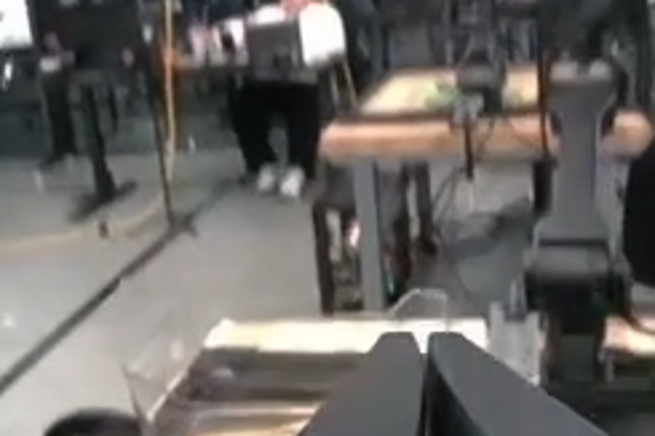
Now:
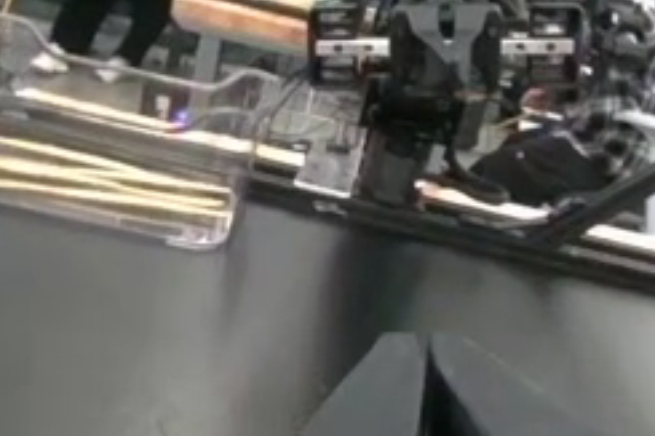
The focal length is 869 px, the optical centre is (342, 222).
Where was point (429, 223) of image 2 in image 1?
[623, 393]
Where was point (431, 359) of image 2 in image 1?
on the gripper
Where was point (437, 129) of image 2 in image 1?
[605, 299]
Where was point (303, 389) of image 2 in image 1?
out of view
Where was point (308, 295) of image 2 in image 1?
out of view
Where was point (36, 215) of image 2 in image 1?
out of view
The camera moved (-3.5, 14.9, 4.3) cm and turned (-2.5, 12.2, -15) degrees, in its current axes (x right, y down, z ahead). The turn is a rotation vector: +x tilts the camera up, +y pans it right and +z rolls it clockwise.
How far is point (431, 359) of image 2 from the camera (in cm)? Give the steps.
Same point in image 1: it moves with the camera, so can't triangulate
Depth ≈ 9.6 cm
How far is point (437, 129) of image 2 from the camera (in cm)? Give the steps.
Same point in image 1: (605, 299)
Lens distortion: small
Corrected for the turn = (605, 299) rotated by (2.5, -12.2, 15) degrees = (391, 298)
Parallax in y = 298 − 129 = 169 px
Pixels from centre = 298 − 222 = 76 px
Depth = (focal length × move down − pixels from centre × move ahead) ÷ parallax = (869 × 14.9 − 76 × 4.3) ÷ 169 = (12948.1 − 326.8) ÷ 169 = 12621.3 ÷ 169 = 74.7 cm
